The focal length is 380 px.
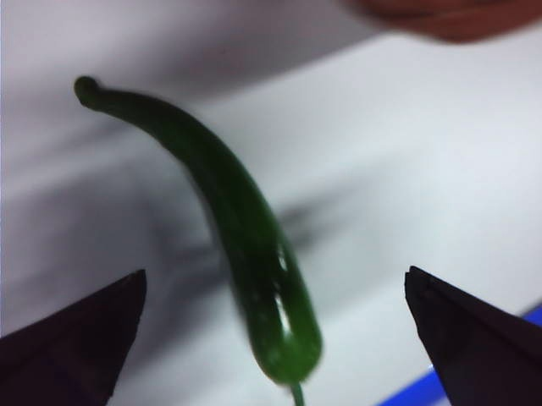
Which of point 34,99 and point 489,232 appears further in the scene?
point 489,232

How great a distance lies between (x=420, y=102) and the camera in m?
0.218

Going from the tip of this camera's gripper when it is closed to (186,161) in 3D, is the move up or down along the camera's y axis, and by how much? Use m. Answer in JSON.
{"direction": "up", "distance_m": 0.044}

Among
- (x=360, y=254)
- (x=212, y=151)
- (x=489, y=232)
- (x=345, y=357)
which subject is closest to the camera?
(x=345, y=357)

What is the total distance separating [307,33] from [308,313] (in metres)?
0.146

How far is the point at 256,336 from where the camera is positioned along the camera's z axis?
14.7 centimetres

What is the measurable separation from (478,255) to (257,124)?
0.487 feet

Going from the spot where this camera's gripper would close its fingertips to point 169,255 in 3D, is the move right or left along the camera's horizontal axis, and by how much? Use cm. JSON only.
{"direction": "left", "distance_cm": 5.3}

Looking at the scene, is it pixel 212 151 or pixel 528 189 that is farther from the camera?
pixel 528 189

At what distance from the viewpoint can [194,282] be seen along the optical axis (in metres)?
0.191

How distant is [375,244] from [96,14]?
18.5 centimetres

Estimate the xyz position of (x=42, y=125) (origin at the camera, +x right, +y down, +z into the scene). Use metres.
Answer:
(-0.111, -0.037, 0.182)

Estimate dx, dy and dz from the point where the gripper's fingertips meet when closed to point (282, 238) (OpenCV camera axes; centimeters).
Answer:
(0.2, -1.3, 1.7)

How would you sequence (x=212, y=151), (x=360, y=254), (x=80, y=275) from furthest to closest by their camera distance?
(x=360, y=254) > (x=80, y=275) > (x=212, y=151)

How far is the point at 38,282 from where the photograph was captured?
17.7cm

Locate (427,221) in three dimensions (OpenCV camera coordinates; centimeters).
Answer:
(8.4, 1.0, 21.6)

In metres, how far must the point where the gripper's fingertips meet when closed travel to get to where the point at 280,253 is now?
0.016

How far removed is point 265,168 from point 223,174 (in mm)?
51

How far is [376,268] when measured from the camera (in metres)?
0.208

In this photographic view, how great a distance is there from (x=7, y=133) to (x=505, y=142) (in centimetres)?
26.8

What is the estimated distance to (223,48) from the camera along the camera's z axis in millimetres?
200

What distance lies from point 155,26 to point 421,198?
0.551 ft

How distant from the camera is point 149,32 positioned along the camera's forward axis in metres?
0.195

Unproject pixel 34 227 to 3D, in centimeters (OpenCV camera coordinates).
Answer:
(-11.2, 1.1, 17.8)

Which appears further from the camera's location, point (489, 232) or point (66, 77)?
point (489, 232)

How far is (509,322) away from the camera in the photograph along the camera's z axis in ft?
0.273

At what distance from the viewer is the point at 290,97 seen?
0.203 m
